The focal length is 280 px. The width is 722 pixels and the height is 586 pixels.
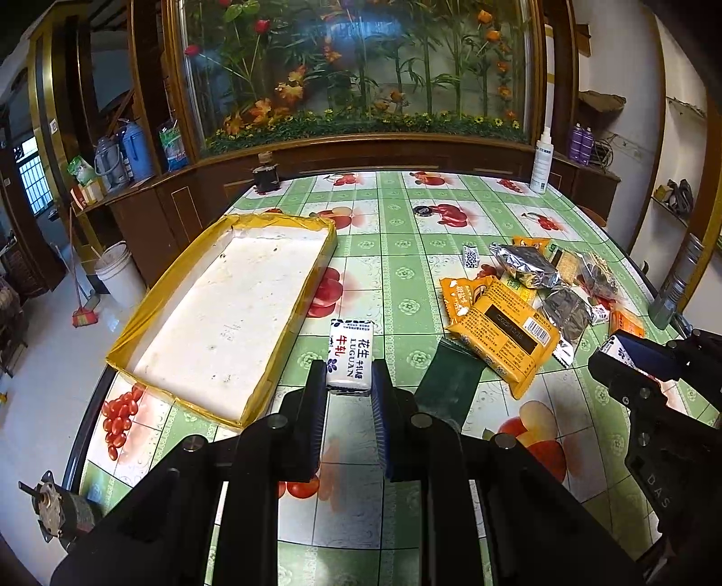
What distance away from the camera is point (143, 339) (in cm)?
25.7

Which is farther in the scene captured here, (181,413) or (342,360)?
(181,413)

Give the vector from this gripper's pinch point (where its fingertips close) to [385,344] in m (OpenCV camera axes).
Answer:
(0.036, 0.011, 0.128)

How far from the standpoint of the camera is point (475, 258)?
1.066 feet

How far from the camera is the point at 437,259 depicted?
1.147 ft

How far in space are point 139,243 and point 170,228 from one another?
285 mm

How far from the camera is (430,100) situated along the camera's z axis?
1.045 meters

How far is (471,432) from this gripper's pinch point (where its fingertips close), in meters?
0.133

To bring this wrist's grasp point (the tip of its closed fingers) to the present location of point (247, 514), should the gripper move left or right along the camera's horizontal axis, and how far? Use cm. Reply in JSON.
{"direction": "left", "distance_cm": 2.1}

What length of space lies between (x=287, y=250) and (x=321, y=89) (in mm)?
1081

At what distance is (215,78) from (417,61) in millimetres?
968

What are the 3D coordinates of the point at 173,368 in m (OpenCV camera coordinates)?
(-0.184, 0.077, 0.245)

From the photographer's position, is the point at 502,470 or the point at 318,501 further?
the point at 318,501

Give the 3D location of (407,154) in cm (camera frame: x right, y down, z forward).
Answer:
(28.1, -65.8, 115.6)

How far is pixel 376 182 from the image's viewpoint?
0.574 m

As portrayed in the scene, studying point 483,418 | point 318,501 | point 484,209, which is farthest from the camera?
point 484,209

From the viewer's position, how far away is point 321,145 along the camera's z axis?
1.132m

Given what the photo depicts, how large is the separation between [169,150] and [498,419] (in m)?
1.644

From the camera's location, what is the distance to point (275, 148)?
113.1cm

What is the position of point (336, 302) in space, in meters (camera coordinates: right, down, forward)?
(-0.012, 0.007, 0.307)

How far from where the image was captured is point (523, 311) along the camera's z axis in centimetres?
22.1

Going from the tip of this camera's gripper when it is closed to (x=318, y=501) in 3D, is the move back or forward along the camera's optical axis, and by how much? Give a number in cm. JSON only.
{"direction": "forward", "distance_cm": 2.6}

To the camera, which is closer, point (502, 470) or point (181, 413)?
point (502, 470)

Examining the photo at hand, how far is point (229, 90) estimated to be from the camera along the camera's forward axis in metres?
0.990

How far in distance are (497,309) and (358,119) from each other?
1.232 m

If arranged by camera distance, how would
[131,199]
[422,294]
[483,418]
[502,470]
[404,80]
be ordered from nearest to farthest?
[502,470], [483,418], [422,294], [404,80], [131,199]

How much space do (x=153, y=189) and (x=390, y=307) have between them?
55.06 inches
